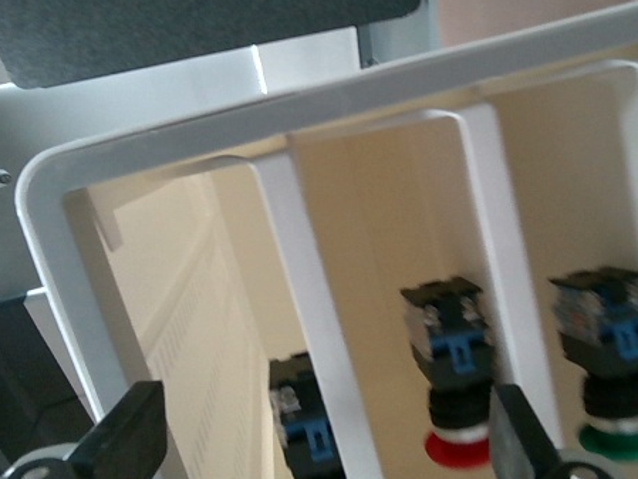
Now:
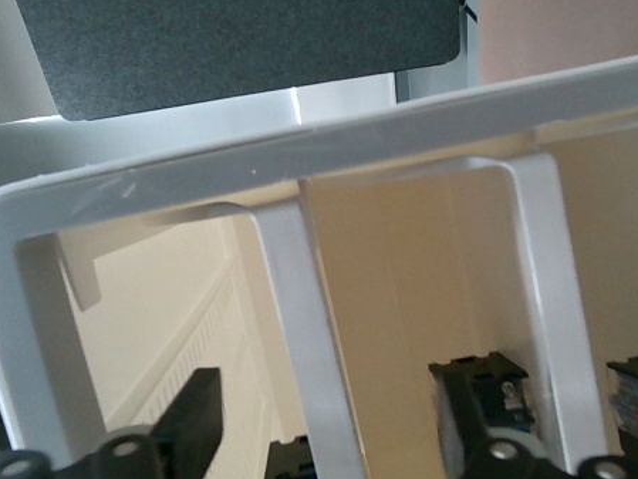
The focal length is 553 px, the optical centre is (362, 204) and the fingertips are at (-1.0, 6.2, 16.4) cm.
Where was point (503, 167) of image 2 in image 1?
[453, 116]
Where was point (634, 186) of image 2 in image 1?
[567, 129]
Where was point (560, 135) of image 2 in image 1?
[499, 88]
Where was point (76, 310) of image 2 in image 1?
[107, 252]
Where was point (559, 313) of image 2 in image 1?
[504, 239]
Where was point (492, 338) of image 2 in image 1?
[453, 264]
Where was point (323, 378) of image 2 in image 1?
[320, 305]
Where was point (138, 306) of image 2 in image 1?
[147, 252]
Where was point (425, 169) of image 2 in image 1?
[389, 121]
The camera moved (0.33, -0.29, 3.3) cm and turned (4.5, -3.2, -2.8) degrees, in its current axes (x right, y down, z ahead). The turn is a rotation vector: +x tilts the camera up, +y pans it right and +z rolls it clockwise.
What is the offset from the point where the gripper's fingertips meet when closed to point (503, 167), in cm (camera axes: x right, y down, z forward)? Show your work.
Same point in image 1: (453, 116)
Lens distortion: small
Without the rotation = (453, 116) rotated by (-4.5, 3.2, 2.8) degrees = (487, 165)
Parallax in x = 487 − 503 = -16 px
Pixels from centre = 487 − 362 = 125 px
Depth = (focal length × move right − pixels from centre × move ahead) ÷ parallax = (553 × 0.33 − 125 × 3.3) ÷ (-16) = (182.49 − 412.5) ÷ (-16) = -230.01 ÷ (-16) = 14.4 cm
Right of the camera = (x − centre x) × depth ÷ focal length = (503 − 362) × 14.4 ÷ 553 = 3.7 cm
Down from the camera = (y − centre y) × depth ÷ focal length = (167 − 204) × 14.4 ÷ 553 = -1.0 cm
Offset = (right, down, depth) − fingertips = (3.7, -1.0, 14.4) − (-1.0, 6.2, 16.4) = (4.7, -7.2, -2.0) cm
Between the fingers? no
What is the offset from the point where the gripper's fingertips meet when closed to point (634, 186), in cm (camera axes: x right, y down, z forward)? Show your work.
Same point in image 1: (567, 129)
Lens distortion: small
Without the rotation = (567, 129) rotated by (-4.5, 3.2, 2.8) degrees = (604, 183)
Parallax in x = 604 − 634 = -30 px
Pixels from centre = 604 − 362 = 242 px
Depth = (focal length × move right − pixels from centre × move ahead) ÷ parallax = (553 × 0.33 − 242 × 3.3) ÷ (-30) = (182.49 − 798.6) ÷ (-30) = -616.11 ÷ (-30) = 20.5 cm
Right of the camera = (x − centre x) × depth ÷ focal length = (634 − 362) × 20.5 ÷ 553 = 10.1 cm
Down from the camera = (y − centre y) × depth ÷ focal length = (186 − 204) × 20.5 ÷ 553 = -0.7 cm
Offset = (right, down, depth) − fingertips = (10.1, -0.7, 20.5) − (-1.0, 6.2, 16.4) = (11.1, -6.9, 4.1) cm
Between the fingers? no
